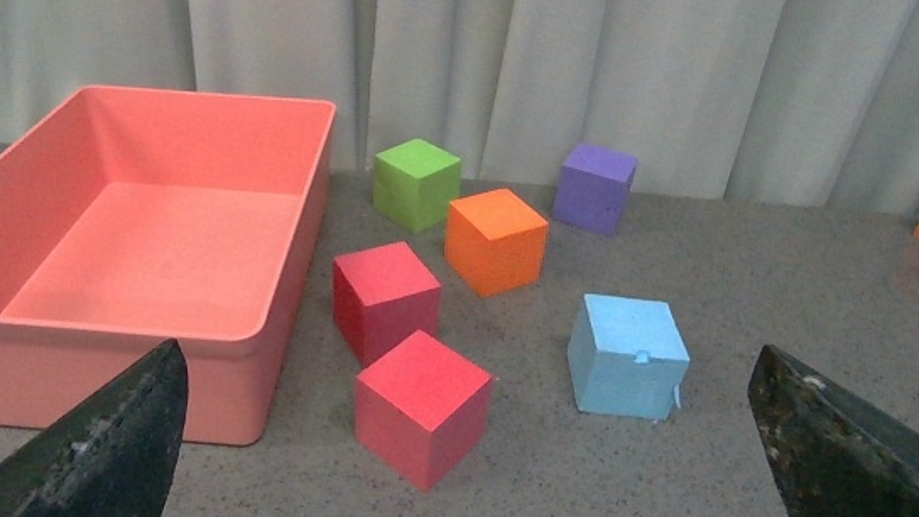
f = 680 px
[INFO] sideways move to the blue block at pixel (632, 355): Right: 0.138 m
[INFO] forward distance from fingertips along the tool axis to the blue block at pixel (632, 355): 0.257 m
